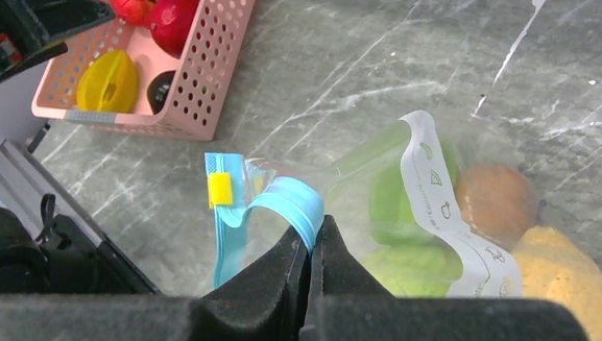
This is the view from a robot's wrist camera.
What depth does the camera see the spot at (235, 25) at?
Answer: It's 0.502 meters away.
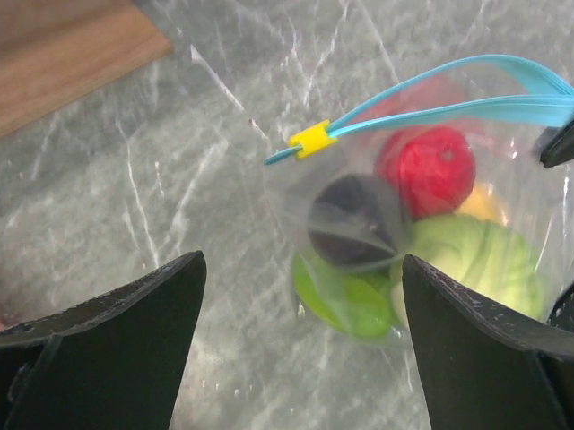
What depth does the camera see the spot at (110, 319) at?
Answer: It's 0.086 meters away.
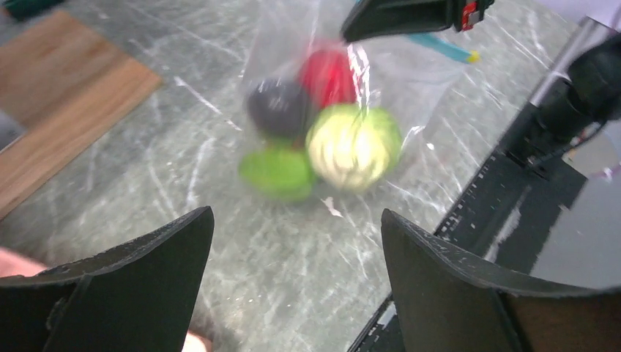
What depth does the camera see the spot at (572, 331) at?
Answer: It's 0.046 meters away.
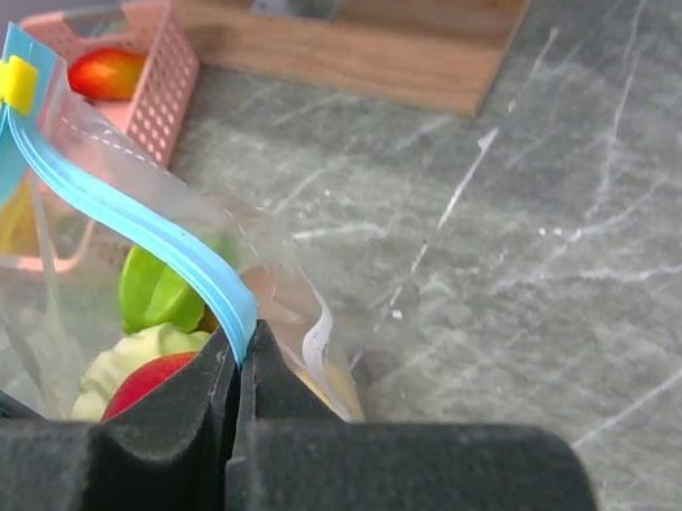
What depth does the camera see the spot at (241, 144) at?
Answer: It's 0.545 meters away.
